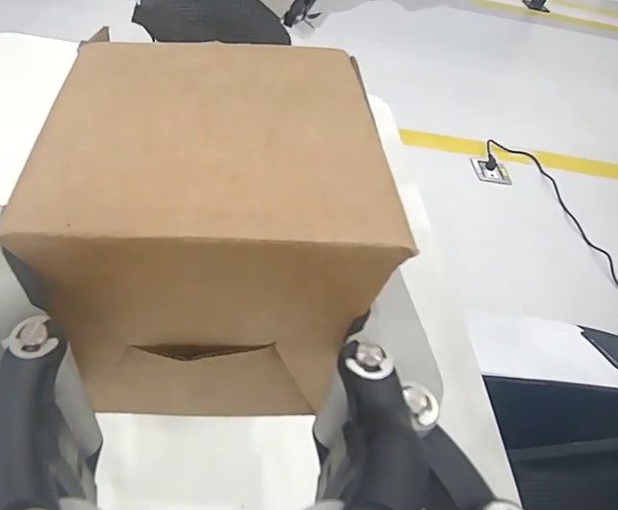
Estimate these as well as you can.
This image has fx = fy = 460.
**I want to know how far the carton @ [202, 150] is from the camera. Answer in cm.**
about 9.4cm

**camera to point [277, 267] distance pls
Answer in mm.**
about 89mm

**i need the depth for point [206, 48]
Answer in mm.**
about 123mm

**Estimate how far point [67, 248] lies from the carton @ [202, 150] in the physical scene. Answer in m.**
about 0.035m

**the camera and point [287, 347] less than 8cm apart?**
no

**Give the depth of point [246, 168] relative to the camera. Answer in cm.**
about 9.3cm

